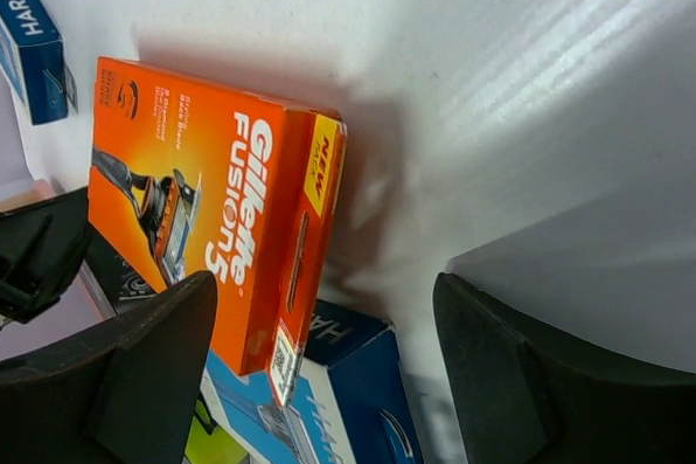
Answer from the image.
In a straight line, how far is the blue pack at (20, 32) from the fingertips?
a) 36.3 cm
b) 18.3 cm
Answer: a) 36.3 cm
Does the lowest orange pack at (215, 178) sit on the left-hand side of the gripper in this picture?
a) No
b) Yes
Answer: b) Yes
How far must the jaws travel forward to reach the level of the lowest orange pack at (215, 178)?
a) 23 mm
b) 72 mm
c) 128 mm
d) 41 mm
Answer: d) 41 mm
